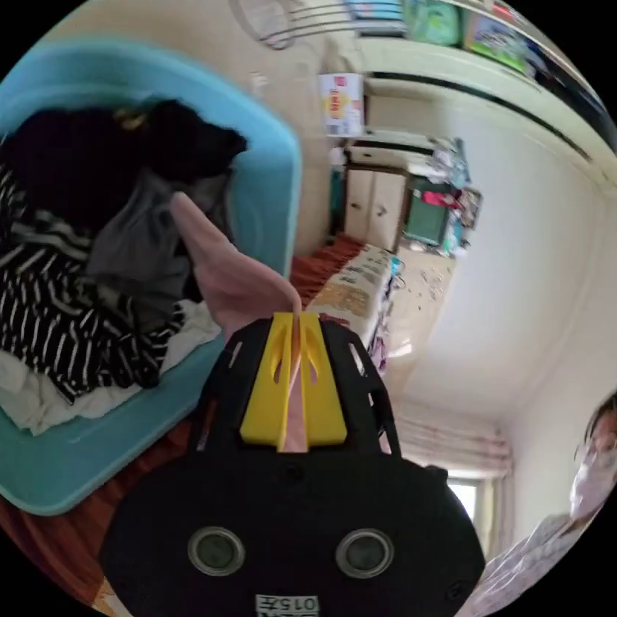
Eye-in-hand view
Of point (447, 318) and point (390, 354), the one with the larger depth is point (390, 354).
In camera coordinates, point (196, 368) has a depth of 34cm.
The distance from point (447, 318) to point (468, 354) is 55cm.
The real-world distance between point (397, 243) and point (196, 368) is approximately 139cm.
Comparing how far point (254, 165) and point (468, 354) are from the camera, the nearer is point (254, 165).
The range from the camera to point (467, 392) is 212cm.
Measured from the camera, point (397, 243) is 133cm away.
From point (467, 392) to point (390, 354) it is 125cm.
